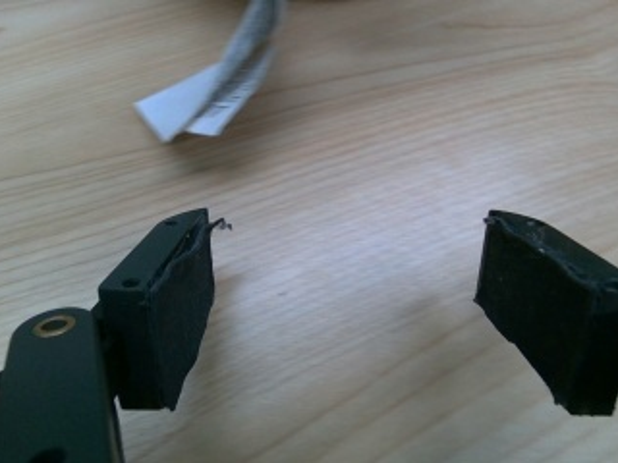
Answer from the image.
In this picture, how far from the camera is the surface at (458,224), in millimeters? approx. 128 millimeters
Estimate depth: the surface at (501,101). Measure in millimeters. approx. 149 millimeters
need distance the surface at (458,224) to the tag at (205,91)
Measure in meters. approx. 0.089 meters
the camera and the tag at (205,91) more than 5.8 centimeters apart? yes
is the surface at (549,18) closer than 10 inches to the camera yes
